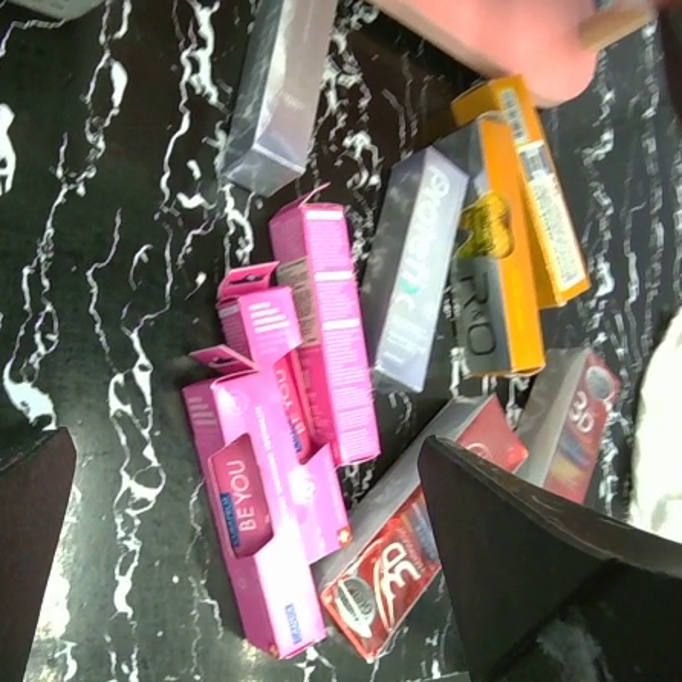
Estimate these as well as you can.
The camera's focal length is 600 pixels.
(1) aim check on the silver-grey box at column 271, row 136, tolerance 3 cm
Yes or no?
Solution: no
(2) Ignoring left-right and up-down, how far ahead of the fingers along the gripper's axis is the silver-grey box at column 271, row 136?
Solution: 9.5 in
